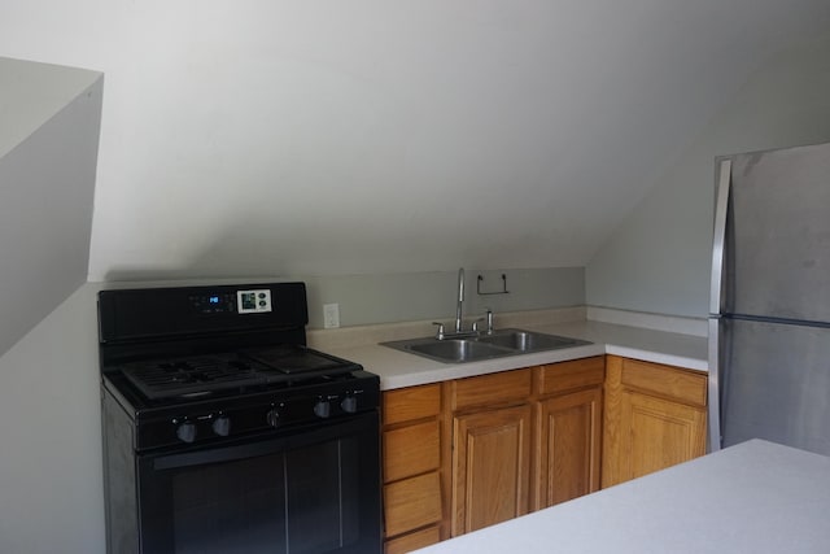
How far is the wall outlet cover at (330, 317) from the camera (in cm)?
253.3
